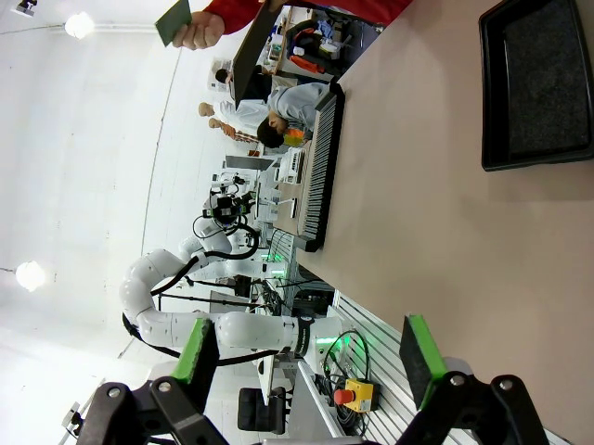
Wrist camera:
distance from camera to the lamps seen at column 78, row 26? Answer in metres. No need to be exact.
Approximately 2.98 metres

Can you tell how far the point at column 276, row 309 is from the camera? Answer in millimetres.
Approximately 2219 millimetres

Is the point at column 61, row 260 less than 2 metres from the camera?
No

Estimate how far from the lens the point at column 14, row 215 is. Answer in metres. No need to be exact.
Approximately 4.16 metres

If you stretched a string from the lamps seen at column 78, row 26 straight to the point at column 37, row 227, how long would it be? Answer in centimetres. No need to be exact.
Approximately 325 centimetres

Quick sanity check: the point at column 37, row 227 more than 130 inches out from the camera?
Yes

